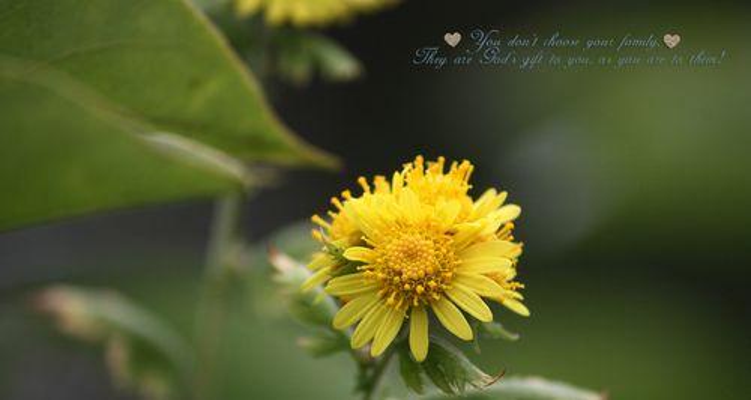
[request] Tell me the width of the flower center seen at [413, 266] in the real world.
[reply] Roughly 0.5 inches.
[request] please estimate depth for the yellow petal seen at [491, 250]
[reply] The depth is 7.6 inches.
